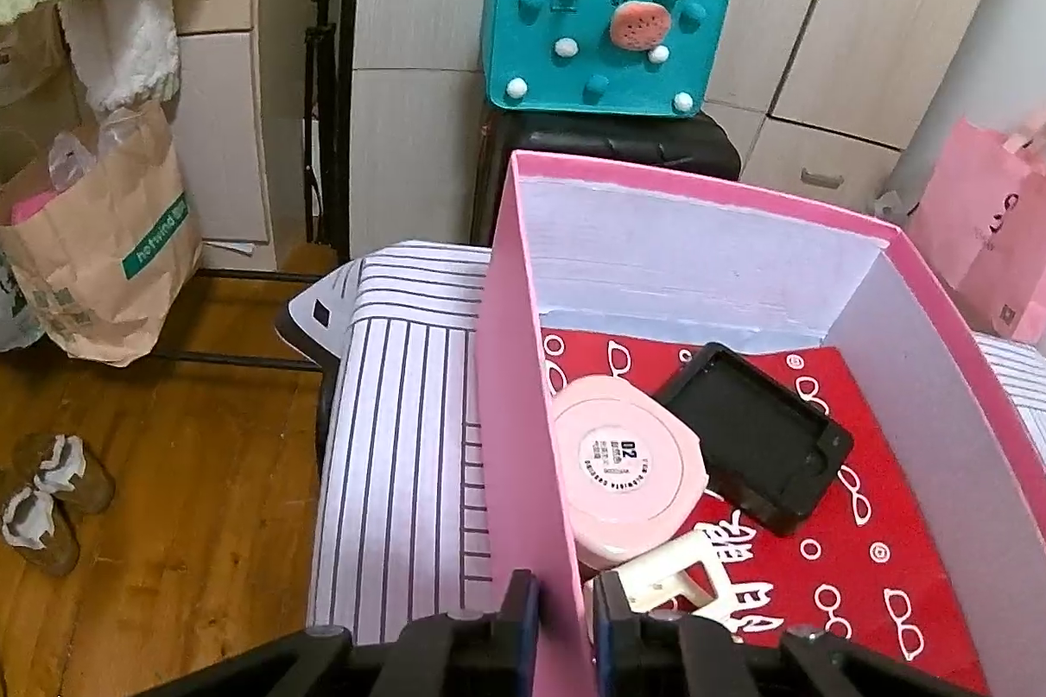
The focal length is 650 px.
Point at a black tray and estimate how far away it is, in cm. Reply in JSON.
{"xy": [755, 434], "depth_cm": 28.9}
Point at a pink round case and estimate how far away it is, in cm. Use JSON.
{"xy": [625, 473], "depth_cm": 25.2}
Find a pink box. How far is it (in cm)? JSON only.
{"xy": [1010, 456], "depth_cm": 22.8}
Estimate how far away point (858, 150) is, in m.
1.096
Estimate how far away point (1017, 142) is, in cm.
77.9
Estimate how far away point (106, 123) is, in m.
0.697
